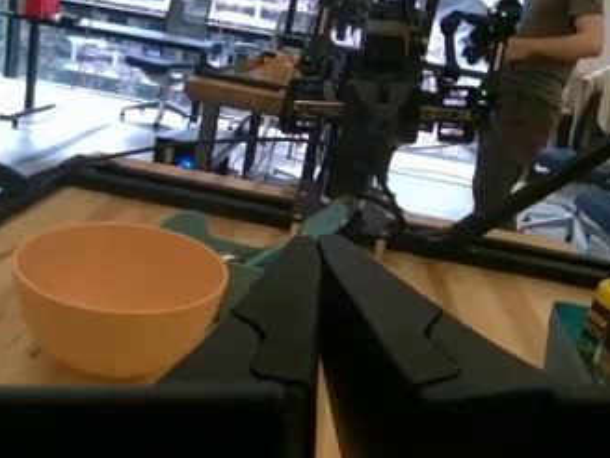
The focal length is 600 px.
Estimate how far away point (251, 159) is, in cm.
302.7
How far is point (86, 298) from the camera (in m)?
0.47
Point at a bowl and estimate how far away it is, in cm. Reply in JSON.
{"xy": [121, 283], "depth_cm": 48.8}
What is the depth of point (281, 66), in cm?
231.3
